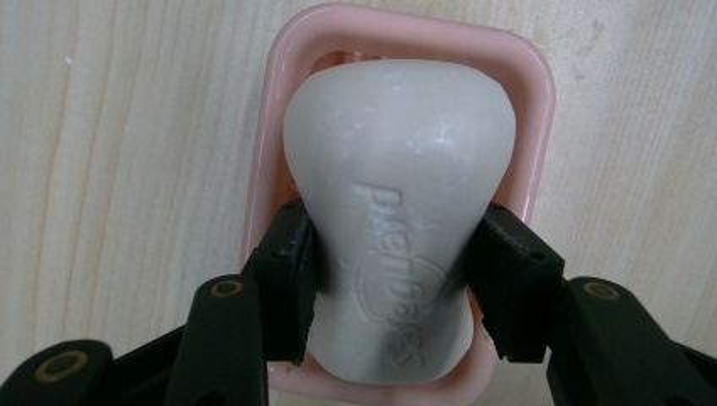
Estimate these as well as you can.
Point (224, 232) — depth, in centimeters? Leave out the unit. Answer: 14.7
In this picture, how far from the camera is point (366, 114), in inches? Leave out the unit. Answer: 2.8
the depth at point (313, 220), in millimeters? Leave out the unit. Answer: 86
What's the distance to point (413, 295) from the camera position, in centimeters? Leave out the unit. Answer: 8.2
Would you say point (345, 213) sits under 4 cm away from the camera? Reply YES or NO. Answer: NO
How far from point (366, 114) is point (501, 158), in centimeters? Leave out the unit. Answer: 3.1
